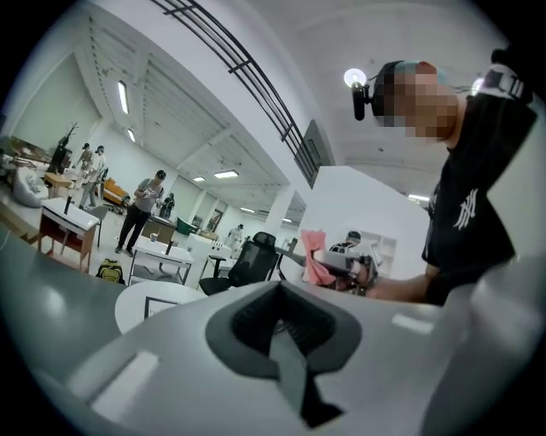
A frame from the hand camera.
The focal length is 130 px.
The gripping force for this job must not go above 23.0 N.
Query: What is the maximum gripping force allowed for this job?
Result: The maximum gripping force allowed is 23.0 N.
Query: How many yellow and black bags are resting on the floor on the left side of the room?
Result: There is one yellow and black bag on the floor.
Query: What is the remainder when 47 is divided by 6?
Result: The remainder is 5.
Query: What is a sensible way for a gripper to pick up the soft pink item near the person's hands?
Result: Pinch a loose fold of it gently and lift slowly so that it doesn't snag or pull on anything nearby.
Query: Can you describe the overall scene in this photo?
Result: It is a bright, white-walled indoor workspace with a high ceiling, seen through a fisheye lens. Someone in a dark shirt is working close to the camera on the right, while other people stand among tables and chairs further back. A dark railing runs along an upper level.
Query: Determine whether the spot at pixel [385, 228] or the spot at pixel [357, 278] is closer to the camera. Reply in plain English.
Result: Depth-wise, of the spot at pixel [385, 228] and the spot at pixel [357, 278], the nearer is the spot at pixel [357, 278].
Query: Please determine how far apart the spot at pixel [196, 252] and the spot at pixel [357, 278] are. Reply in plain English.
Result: The actual distance between the spot at pixel [196, 252] and the spot at pixel [357, 278] is close to 4.52 metres.
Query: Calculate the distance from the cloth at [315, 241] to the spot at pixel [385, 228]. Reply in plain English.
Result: The actual distance between the cloth at [315, 241] and the spot at pixel [385, 228] is close to 2.75 metres.
